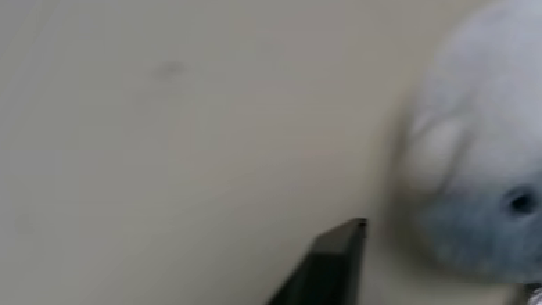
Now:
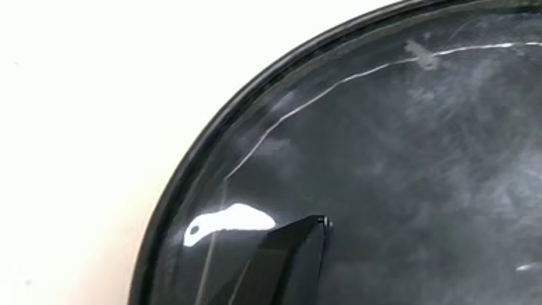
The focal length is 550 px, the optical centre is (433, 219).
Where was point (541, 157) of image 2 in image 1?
out of view
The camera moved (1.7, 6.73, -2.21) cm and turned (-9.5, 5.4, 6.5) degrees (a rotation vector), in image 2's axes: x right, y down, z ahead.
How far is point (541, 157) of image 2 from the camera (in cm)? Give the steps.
In image 1: out of view, so can't triangulate
Depth by eye ≈ 13.9 cm
